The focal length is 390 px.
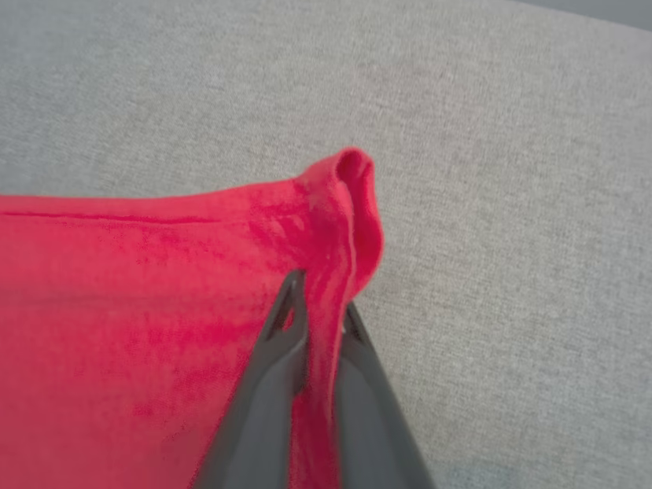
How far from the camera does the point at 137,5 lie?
0.758 feet

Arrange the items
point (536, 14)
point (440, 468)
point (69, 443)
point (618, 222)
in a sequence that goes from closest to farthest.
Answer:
point (69, 443), point (440, 468), point (618, 222), point (536, 14)

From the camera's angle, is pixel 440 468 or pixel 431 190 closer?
pixel 440 468

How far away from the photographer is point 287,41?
0.222 meters

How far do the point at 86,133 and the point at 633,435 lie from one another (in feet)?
0.983

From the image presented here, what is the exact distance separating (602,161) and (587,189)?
0.019 m

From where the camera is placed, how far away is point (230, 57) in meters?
0.217

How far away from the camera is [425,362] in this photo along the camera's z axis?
0.566 feet

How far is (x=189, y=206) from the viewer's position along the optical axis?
0.176m

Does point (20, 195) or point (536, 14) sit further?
point (536, 14)

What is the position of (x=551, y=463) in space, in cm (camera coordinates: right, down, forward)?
(9.4, 9.1, 16.4)

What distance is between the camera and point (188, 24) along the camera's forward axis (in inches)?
8.88

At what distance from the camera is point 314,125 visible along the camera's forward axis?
0.667 ft

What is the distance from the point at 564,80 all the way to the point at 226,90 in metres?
0.185

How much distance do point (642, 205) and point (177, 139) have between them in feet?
0.772

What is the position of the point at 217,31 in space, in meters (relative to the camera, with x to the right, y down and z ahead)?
(-0.064, -0.127, 0.224)

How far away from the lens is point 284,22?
0.745 ft

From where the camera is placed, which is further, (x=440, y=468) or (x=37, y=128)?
(x=37, y=128)

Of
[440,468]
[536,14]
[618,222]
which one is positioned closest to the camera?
[440,468]

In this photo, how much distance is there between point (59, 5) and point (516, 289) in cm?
31.6

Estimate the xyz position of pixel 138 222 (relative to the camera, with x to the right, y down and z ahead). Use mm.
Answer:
(-88, -10, 174)

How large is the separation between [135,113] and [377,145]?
0.133 meters

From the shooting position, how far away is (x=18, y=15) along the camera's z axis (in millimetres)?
229
